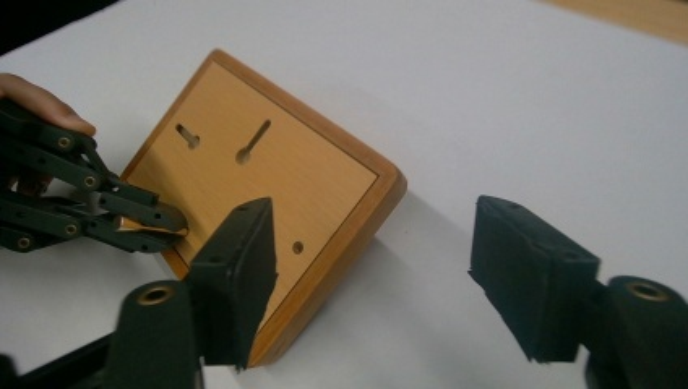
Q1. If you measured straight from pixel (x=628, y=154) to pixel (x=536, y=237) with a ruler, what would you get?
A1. 199 millimeters

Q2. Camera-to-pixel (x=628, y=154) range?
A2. 216 millimeters

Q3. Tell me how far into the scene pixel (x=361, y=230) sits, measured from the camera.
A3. 165 millimeters

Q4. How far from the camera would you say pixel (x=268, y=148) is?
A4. 196 millimeters

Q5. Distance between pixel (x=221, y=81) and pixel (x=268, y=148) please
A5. 62 millimeters

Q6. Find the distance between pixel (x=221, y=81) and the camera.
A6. 220 millimeters

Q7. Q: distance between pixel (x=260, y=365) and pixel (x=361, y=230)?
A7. 82 millimeters

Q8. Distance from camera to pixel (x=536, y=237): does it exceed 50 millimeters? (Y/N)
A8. Y

